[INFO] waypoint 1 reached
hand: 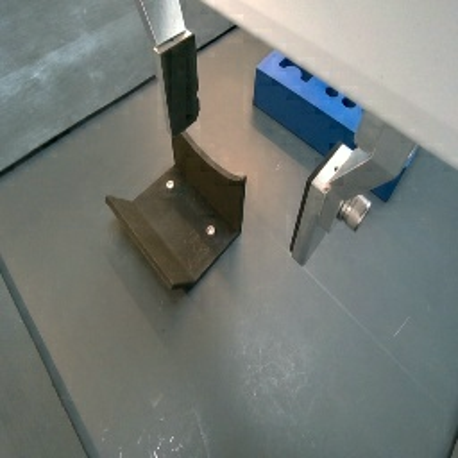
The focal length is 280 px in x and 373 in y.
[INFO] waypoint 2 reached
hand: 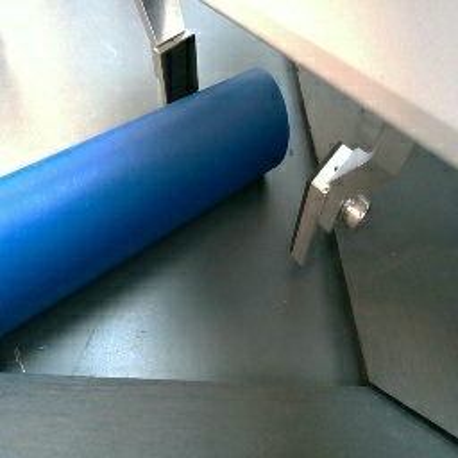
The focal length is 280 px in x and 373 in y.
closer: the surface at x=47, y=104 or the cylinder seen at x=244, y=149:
The cylinder seen at x=244, y=149
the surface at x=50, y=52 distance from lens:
7.7 in
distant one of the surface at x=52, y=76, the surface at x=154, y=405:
The surface at x=52, y=76
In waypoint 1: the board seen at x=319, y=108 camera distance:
14.7 in
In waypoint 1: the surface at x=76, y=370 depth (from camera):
10.6 in
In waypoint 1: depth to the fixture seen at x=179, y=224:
13.3 in
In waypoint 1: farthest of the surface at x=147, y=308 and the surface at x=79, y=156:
The surface at x=79, y=156
